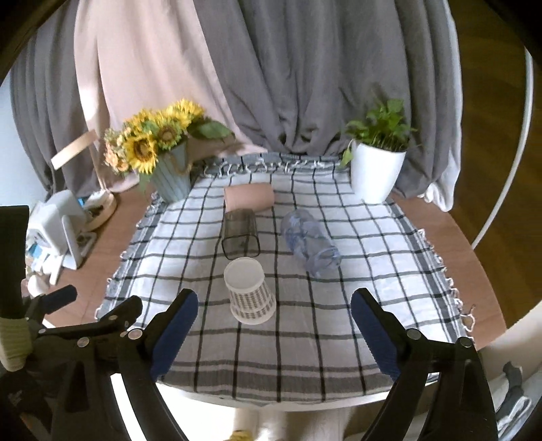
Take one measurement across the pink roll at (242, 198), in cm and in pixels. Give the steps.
Physical size ~ 11.1 cm
Endpoints: (224, 200), (274, 196)
Size in the image = sqrt((274 - 224)**2 + (200 - 196)**2) = 50 px
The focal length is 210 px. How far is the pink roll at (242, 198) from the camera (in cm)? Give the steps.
Distance from the camera = focal length * physical size / size in the image = 210 * 11.1 / 50 = 46.6 cm
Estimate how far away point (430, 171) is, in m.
0.43
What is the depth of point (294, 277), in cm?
35.6
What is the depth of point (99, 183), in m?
0.60
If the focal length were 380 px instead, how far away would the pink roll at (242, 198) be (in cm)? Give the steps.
Distance from the camera = focal length * physical size / size in the image = 380 * 11.1 / 50 = 84.4 cm
